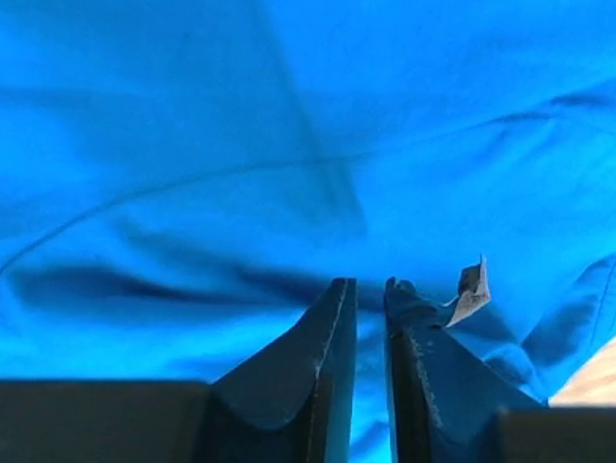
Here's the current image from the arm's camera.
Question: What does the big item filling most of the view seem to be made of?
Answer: It seems to be made of soft woven or knitted fabric.

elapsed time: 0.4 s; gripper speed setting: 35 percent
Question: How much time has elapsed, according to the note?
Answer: 0.4 s

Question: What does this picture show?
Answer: It shows a dark two-fingered gripper over a rumpled piece of bright blue cloth.

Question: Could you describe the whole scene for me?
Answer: A bright blue piece of fabric with folds and a long curved seam or crease fills most of the view. Two dark gripper fingers reach in from the bottom, and the right one has a torn, greyish flap sticking up near its tip. A bit of a pale, light-coloured surface shows in the lower right corner.

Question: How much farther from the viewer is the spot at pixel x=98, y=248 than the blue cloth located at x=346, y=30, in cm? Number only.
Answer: 3.4

